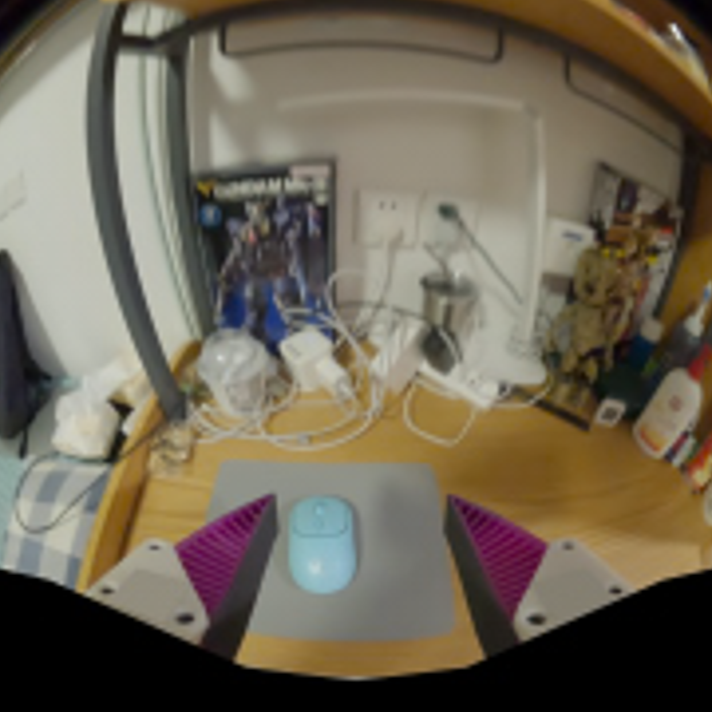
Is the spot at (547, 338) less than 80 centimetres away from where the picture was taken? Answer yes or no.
yes
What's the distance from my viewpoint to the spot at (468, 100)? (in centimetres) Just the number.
36
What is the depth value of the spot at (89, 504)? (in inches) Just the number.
13
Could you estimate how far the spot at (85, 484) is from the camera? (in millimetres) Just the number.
385
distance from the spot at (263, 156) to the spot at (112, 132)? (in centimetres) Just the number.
25
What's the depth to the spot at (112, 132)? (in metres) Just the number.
0.21
